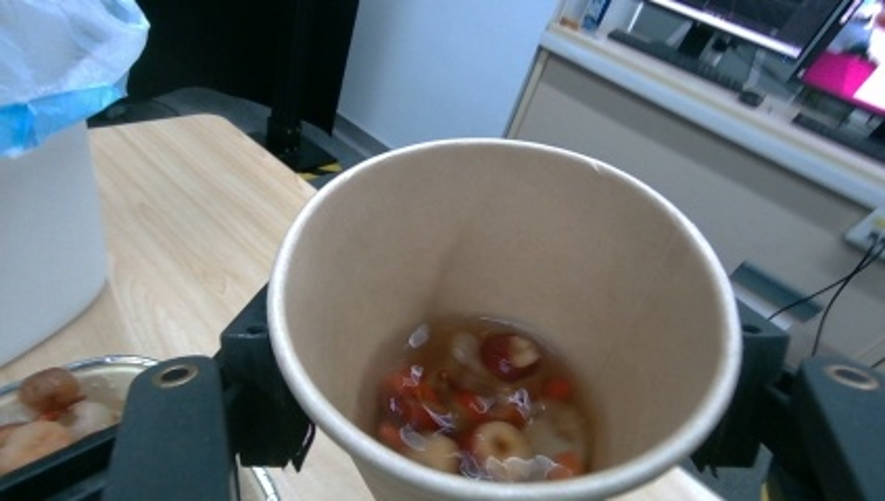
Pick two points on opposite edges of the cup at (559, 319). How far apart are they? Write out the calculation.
True size ≈ 7.0 cm
Edges: (270, 319), (737, 319)
Apparent size = 737 - 270 = 467 px
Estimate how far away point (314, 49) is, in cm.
155.3
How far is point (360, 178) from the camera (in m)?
0.091
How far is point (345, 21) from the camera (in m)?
1.470
